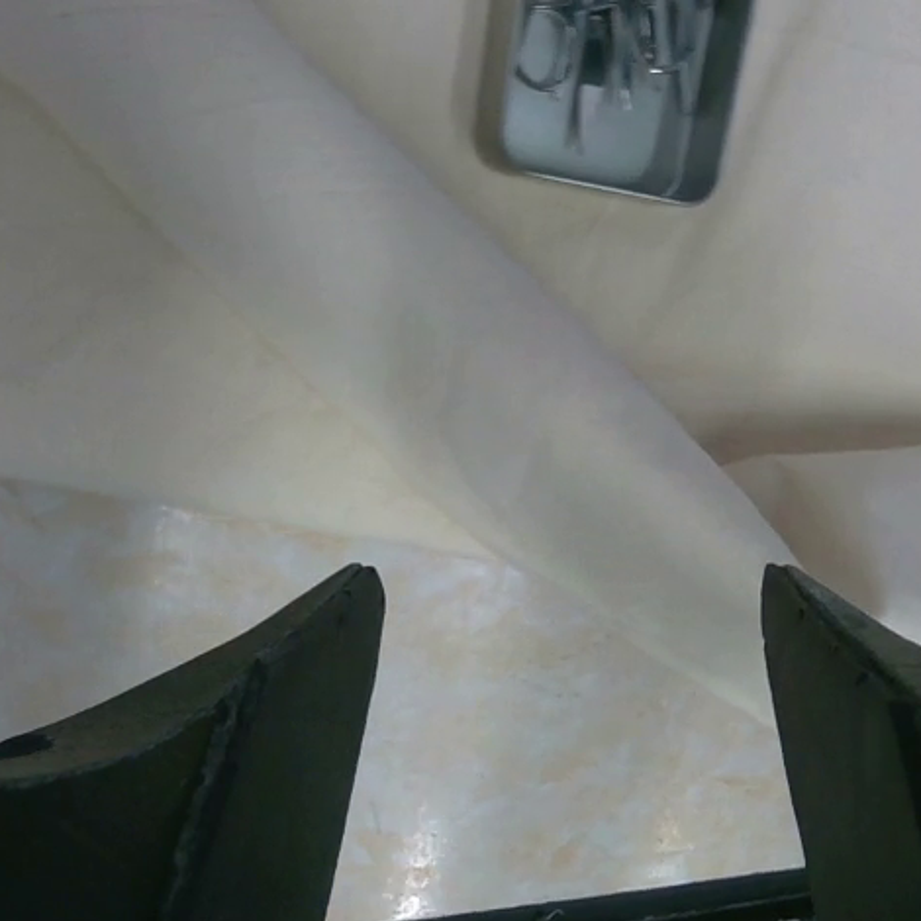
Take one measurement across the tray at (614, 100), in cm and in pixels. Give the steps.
True span ≈ 9.1 cm
Edges: (486, 72), (729, 104)
Span in pixels = √((729 - 486)² + (104 - 72)²) = 245 px
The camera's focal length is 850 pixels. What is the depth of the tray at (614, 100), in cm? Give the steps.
Distance from the camera = focal length × true span / span in pixels = 850 × 9.1 / 245 = 31.6 cm
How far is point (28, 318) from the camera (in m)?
0.261
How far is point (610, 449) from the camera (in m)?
0.250
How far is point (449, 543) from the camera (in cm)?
34.6
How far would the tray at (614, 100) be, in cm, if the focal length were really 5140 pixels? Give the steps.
Distance from the camera = focal length × true span / span in pixels = 5140 × 9.1 / 245 = 190.9 cm
